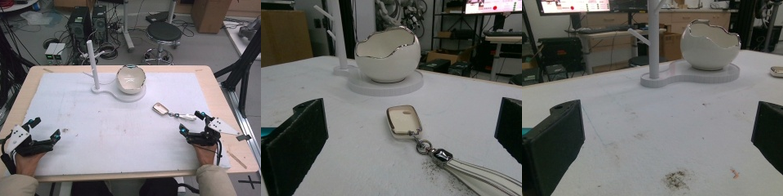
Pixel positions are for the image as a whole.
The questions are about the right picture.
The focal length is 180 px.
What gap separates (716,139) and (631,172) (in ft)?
0.350

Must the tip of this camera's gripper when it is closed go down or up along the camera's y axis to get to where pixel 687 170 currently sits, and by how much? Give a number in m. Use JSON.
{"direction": "down", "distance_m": 0.061}

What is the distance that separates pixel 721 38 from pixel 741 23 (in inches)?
114.10

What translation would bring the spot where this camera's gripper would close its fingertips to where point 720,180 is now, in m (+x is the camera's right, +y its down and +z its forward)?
(0.053, 0.066, 0.044)

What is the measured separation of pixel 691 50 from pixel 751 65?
0.729 feet

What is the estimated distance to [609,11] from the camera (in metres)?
1.676

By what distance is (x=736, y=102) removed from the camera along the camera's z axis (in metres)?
0.295

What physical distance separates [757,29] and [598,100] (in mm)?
3703

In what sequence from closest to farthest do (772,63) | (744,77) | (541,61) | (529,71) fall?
(744,77) → (772,63) → (529,71) → (541,61)

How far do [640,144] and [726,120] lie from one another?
0.126 meters

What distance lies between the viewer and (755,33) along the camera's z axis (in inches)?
126.65

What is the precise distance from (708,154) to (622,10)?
183.3cm

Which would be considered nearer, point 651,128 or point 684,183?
point 684,183

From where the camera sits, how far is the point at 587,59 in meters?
1.736

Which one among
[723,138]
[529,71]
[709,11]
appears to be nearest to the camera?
[723,138]

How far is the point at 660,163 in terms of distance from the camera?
177mm

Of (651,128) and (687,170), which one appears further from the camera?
(651,128)

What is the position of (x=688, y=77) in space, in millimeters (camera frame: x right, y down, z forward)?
(78, -43, 383)

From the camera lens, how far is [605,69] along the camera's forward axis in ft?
6.319

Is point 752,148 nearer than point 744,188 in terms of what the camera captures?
No

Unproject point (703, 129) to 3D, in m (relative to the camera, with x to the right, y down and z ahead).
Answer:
(0.065, 0.040, 0.228)

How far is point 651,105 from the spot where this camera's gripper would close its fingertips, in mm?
175

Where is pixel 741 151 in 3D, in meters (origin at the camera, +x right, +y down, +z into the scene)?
(0.096, 0.058, 0.191)

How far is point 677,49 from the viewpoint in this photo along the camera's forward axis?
218.8 centimetres

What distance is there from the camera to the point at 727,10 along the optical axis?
9.685 feet

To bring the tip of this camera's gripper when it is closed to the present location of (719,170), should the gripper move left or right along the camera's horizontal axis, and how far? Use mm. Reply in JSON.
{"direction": "right", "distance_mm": 56}

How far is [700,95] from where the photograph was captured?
32.0 cm
